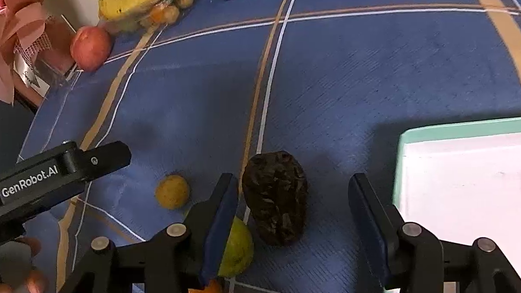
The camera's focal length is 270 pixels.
Hmm, which would you say is smaller in real life, the small yellow fruit at [173, 189] or the dark wrinkled fruit at [274, 180]?
Options: the dark wrinkled fruit | the small yellow fruit
the small yellow fruit
To get the small yellow fruit at [173, 189] over to the dark wrinkled fruit at [274, 180], would it have to go right or left in the image?
Options: left | right
right
